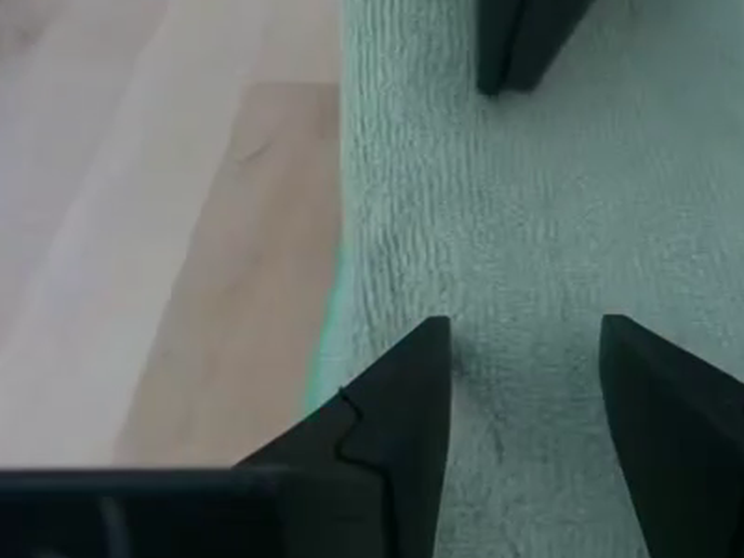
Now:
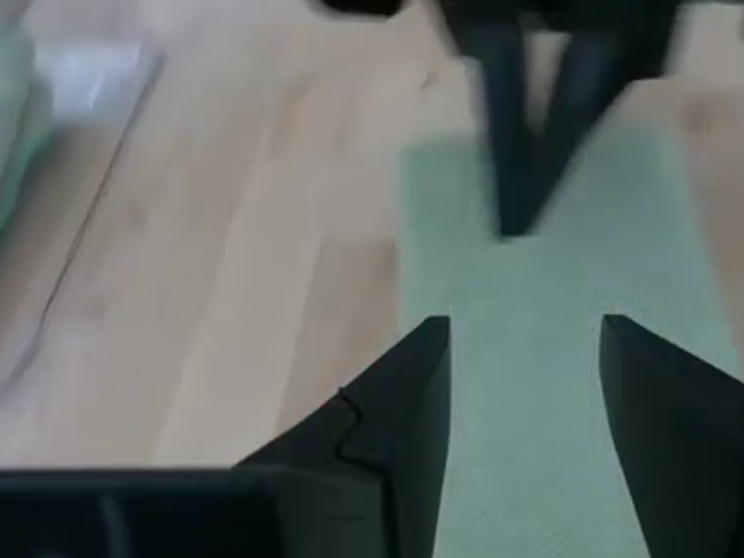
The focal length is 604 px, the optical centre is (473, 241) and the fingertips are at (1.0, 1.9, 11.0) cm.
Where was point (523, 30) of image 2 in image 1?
out of view
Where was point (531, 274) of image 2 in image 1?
[532, 147]
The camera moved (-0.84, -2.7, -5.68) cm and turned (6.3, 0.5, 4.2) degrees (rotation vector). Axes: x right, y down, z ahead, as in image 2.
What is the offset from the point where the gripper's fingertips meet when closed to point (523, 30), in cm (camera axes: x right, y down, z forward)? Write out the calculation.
In image 1: out of view, so can't triangulate
Estimated depth ≈ 16.9 cm
Right of the camera = (x − centre x) × depth ÷ focal length = (523 − 473) × 16.9 ÷ 604 = 1.4 cm
Down from the camera = (y − centre y) × depth ÷ focal length = (30 − 241) × 16.9 ÷ 604 = -5.9 cm
Offset = (right, down, depth) − fingertips = (1.4, -5.9, 16.9) − (1.0, 1.9, 11.0) = (0.4, -7.8, 5.9) cm
Between the fingers? no
